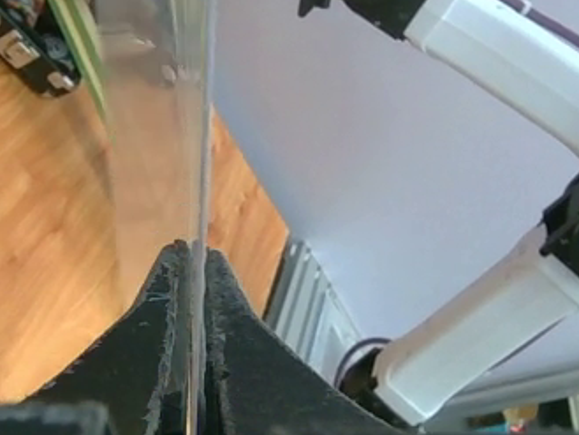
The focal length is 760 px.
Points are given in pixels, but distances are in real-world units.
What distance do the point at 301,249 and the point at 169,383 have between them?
899mm

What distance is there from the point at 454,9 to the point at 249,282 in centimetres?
40.3

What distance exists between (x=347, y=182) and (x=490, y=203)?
0.546ft

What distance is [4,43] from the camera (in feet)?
1.80

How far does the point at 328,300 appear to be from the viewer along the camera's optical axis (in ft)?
3.31

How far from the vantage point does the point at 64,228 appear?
1.912 ft

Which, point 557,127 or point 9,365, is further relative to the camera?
point 557,127

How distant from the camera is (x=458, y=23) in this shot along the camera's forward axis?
526 millimetres

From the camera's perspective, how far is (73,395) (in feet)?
0.26

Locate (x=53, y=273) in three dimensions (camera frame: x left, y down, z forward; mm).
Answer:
(176, 42, 555)

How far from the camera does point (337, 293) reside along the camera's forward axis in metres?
1.03

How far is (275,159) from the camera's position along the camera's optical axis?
93.1 cm

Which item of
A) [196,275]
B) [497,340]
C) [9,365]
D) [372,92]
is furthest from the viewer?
[372,92]

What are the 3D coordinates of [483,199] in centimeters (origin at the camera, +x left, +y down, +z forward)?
(-22.3, -2.2, 92.3)

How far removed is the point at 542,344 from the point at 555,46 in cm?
56.6

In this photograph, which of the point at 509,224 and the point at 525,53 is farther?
the point at 509,224

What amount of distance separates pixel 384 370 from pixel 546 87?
0.28m

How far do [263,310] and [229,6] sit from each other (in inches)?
13.26

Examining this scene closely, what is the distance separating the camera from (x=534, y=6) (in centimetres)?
78.9

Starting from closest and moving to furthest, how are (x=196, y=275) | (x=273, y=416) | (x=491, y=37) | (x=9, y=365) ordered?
(x=273, y=416) < (x=196, y=275) < (x=9, y=365) < (x=491, y=37)

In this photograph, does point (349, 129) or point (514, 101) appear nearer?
point (514, 101)

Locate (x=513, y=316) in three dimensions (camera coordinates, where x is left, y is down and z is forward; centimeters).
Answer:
(-17.1, 7.5, 61.9)

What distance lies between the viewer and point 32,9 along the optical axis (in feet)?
1.82
